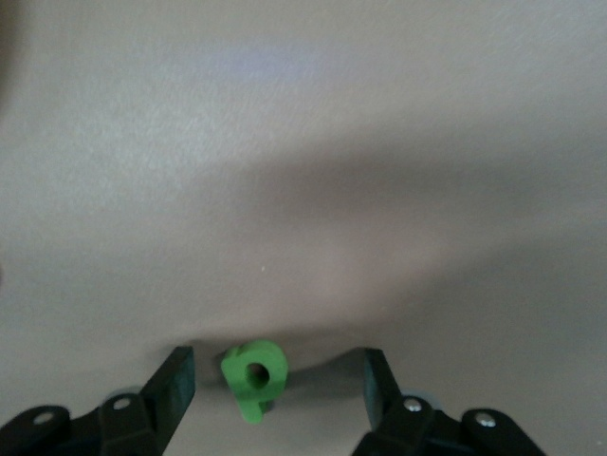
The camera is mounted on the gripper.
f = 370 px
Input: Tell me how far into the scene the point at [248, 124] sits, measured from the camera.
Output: roughly 5.4in
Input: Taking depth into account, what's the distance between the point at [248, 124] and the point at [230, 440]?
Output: roughly 5.4in
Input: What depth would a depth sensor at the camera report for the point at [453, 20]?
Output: roughly 5.0in
